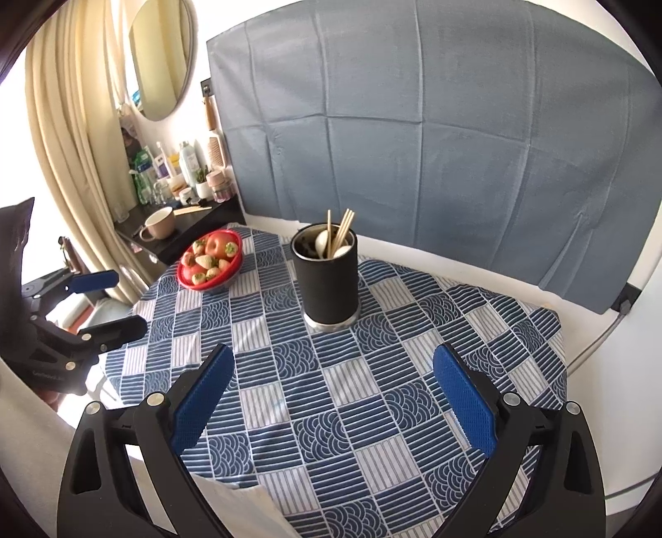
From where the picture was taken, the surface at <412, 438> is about twelve inches away.
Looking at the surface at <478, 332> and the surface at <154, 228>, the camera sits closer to the surface at <478, 332>.
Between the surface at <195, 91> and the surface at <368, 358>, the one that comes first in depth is the surface at <368, 358>.
